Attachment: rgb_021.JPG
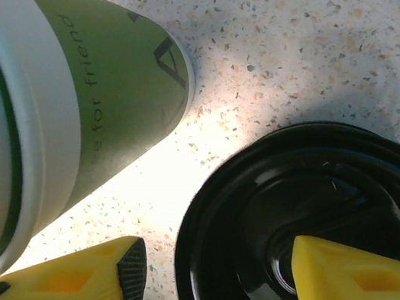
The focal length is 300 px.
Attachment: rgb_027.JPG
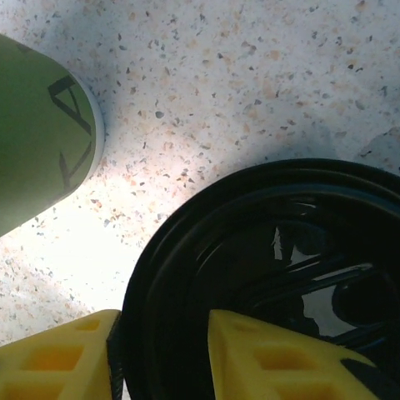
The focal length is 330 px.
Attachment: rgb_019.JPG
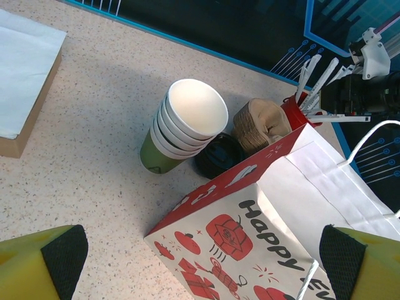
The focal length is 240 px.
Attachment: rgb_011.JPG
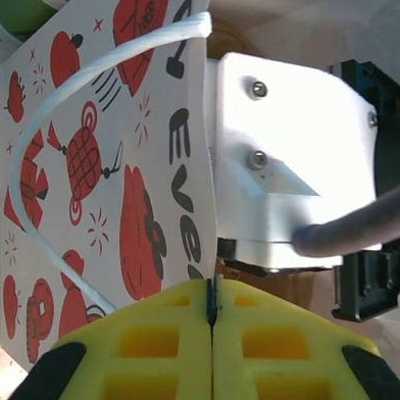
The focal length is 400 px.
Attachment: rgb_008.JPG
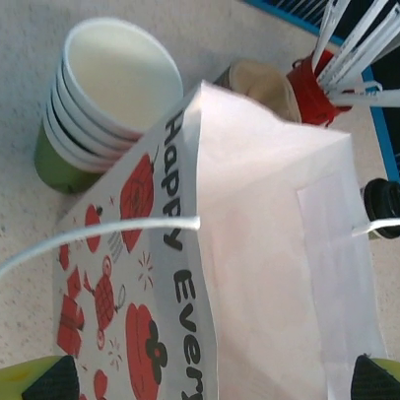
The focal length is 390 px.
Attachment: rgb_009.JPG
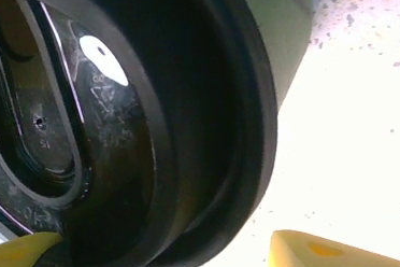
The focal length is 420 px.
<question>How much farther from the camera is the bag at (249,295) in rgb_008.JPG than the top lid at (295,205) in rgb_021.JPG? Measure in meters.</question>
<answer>0.194 m</answer>
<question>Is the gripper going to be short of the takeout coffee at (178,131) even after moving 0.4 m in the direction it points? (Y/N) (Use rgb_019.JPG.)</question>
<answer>N</answer>
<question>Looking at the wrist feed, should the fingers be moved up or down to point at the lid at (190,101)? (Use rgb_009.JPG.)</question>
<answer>Up</answer>
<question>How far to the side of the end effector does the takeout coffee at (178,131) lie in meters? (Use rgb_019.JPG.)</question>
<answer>Left 0.032 m</answer>
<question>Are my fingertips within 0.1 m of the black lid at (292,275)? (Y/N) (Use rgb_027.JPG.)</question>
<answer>Y</answer>
